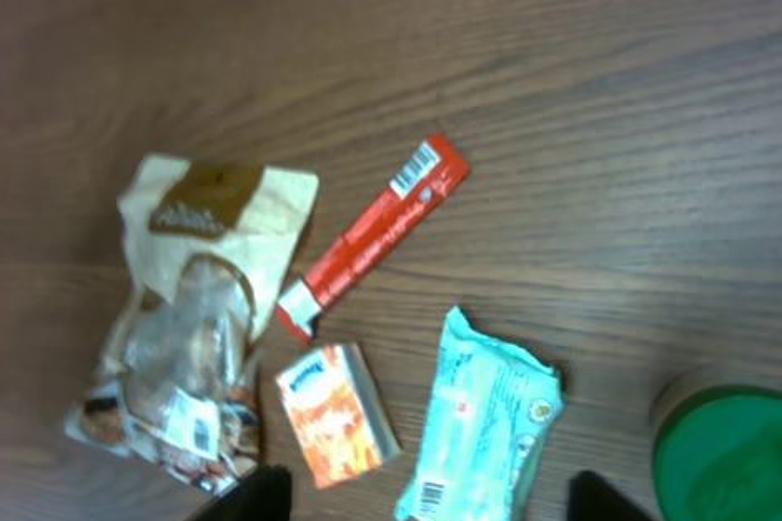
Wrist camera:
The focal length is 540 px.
Of two statements, 'the tan Pantree snack bag @ (212, 215) is left of the centre' and 'the tan Pantree snack bag @ (212, 215) is right of the centre', which is true, the second or the first? Answer in JSON.
=> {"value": "the first"}
If you stood opposite the camera facing the lens, which side is the tan Pantree snack bag @ (212, 215) on, right or left? Answer in JSON.
=> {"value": "right"}
